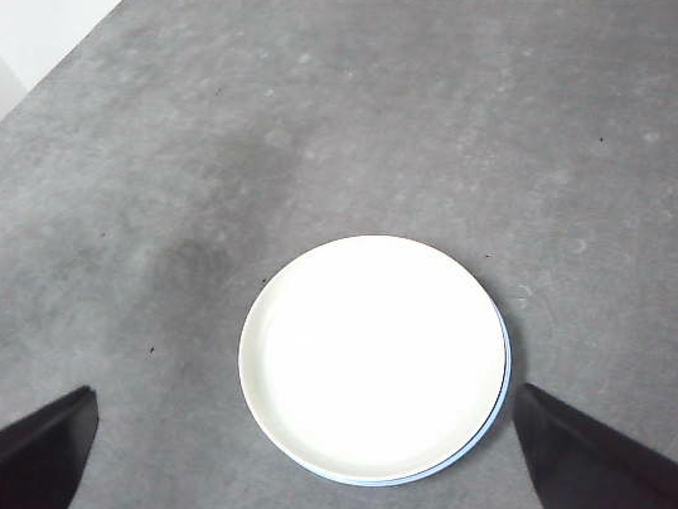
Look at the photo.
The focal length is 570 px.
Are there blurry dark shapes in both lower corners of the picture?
Yes, one in each.
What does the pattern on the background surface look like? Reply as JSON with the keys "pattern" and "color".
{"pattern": "mottled, with pale blotches and a few dark specks", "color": "grey"}
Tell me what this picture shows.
A round white plate with a bluish edge showing beneath its rim sits on a mottled grey surface, with two blurry dark gripper fingers at the lower corners.
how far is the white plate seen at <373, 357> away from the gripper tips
34.5 centimeters
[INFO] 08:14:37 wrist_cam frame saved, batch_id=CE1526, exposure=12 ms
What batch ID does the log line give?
The batch ID in the log line is CE1526.
